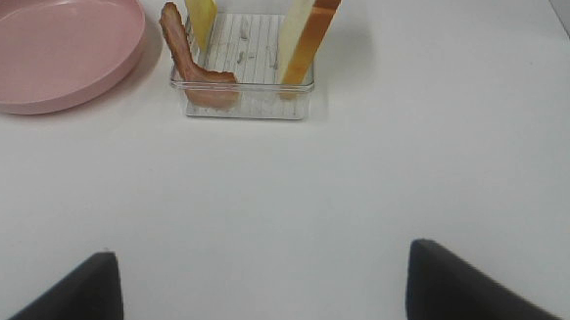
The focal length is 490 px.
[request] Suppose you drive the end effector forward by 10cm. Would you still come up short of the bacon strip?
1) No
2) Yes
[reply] 2) Yes
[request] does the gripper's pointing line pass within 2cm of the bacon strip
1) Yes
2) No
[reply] 2) No
